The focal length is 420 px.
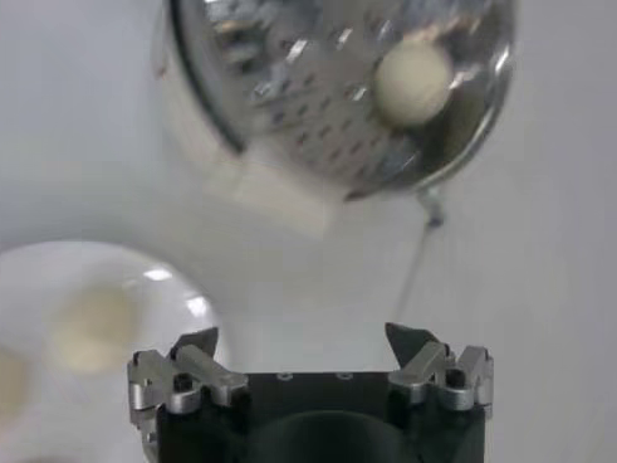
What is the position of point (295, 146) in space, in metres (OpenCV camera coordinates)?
(-0.011, -0.073, 0.359)

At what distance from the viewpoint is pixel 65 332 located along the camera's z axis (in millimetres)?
395

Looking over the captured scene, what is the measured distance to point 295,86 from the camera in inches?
14.17

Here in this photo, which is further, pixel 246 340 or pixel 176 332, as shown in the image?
pixel 246 340

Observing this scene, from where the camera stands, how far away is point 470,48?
0.406 m

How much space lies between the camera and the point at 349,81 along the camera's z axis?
386mm

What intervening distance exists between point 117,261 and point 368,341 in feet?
1.156

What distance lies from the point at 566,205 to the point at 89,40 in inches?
23.69

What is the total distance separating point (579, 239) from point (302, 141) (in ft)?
1.380

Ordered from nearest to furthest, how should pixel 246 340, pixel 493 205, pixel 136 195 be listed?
pixel 136 195, pixel 246 340, pixel 493 205

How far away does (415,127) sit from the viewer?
394mm

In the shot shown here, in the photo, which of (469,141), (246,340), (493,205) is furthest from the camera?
(493,205)

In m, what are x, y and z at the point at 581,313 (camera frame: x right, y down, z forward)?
(0.359, 0.109, 0.560)

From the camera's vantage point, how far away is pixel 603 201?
1.847 feet

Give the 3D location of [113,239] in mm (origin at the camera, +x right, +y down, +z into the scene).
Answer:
(-204, 8, 421)

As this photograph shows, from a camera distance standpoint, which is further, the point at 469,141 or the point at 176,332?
the point at 176,332

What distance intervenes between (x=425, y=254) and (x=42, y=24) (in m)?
0.540

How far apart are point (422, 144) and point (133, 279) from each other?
0.319 metres

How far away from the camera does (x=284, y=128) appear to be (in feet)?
1.165

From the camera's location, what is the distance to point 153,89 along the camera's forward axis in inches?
17.35

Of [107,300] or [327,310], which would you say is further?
[327,310]

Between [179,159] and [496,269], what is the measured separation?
42.6 cm

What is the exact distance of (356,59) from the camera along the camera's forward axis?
1.277ft
